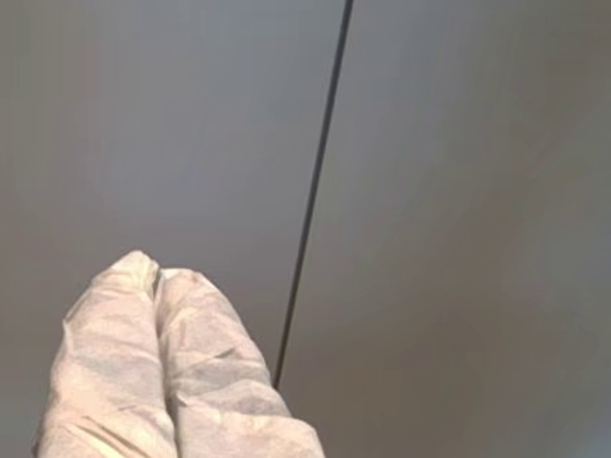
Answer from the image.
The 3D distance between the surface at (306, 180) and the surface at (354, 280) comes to 9 centimeters.
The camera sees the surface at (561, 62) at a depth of 58 centimeters.
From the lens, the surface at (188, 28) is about 54 centimeters away.
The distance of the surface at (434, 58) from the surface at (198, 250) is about 19 centimeters.
